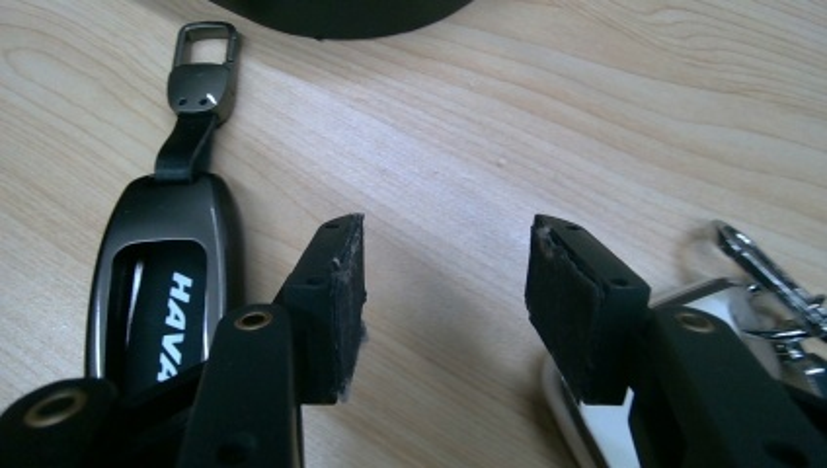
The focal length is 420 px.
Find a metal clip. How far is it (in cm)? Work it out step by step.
Location: (201, 82)
Edge pixels: (173, 68), (237, 74)
Size in the image = sqrt((237 - 173)^2 + (74 - 68)^2) = 64 px
Physical size ≈ 2.1 cm
Distance = focal length * physical size / size in the image = 420 * 2.1 / 64 = 13.8 cm
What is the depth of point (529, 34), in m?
0.166
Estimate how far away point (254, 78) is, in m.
0.154
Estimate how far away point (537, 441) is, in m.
0.121
